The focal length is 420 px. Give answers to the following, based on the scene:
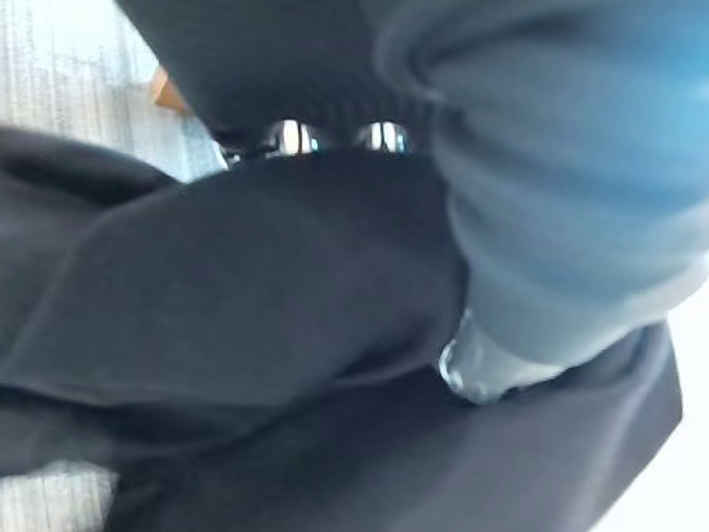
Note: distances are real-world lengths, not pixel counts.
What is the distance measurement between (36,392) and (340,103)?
0.106 meters

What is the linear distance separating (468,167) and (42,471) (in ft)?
0.468

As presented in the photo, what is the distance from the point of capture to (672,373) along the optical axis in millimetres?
117

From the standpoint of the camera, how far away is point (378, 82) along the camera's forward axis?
0.264 ft

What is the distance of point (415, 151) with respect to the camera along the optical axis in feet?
0.332

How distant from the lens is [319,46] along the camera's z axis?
0.074 meters

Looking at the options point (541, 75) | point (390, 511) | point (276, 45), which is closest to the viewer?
point (541, 75)

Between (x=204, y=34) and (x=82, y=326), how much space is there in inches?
2.90

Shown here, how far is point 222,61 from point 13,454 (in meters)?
0.120

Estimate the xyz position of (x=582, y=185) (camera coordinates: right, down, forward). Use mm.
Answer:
(35, -12, 62)

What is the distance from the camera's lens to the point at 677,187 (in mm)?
58

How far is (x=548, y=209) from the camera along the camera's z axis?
0.218 feet

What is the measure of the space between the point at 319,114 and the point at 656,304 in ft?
0.258

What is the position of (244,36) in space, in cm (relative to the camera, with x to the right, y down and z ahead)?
(-1.8, -3.8, 7.4)

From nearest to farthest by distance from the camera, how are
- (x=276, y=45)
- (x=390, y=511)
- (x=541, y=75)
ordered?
(x=541, y=75), (x=276, y=45), (x=390, y=511)

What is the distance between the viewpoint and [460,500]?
11.0 cm

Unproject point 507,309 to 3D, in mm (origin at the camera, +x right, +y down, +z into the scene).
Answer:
(33, 9, 88)

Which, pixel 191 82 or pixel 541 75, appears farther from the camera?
pixel 191 82

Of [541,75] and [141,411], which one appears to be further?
[141,411]

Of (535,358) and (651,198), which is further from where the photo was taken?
(535,358)

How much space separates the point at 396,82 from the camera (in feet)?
0.243

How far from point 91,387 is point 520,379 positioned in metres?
0.106

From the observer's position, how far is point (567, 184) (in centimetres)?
6.2
